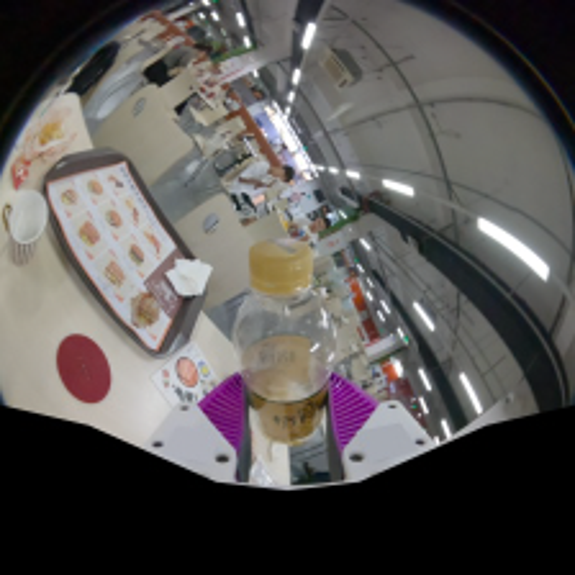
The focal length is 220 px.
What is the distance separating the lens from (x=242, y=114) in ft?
15.736

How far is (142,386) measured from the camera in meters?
0.252

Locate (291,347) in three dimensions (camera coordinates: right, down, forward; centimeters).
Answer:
(0.1, 2.6, 9.1)

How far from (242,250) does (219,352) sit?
362 mm

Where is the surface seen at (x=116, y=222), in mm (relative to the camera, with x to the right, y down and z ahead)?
(-320, -119, 310)

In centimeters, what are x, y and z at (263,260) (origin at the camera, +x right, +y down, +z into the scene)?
(-1.0, -1.0, 8.5)

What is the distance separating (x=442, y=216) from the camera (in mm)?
3437

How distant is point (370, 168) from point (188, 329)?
614.4cm

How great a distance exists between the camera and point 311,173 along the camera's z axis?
22.374ft

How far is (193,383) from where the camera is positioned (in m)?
0.360

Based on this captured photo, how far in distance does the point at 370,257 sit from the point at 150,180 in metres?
8.038

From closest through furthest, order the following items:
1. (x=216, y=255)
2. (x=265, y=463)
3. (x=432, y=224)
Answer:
(x=265, y=463) < (x=216, y=255) < (x=432, y=224)

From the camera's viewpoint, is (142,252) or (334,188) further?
(334,188)

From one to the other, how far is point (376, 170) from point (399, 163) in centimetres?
123.1

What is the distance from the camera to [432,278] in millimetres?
4674

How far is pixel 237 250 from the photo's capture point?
2.344ft

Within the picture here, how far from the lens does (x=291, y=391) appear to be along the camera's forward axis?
9.9cm

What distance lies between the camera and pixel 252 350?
95mm

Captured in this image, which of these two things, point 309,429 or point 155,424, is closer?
point 309,429

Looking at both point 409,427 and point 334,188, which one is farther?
point 334,188

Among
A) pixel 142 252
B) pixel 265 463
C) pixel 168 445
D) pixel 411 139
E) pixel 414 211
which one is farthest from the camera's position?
pixel 414 211

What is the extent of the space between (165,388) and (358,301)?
8.321 metres

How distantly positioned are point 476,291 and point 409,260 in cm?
317.9
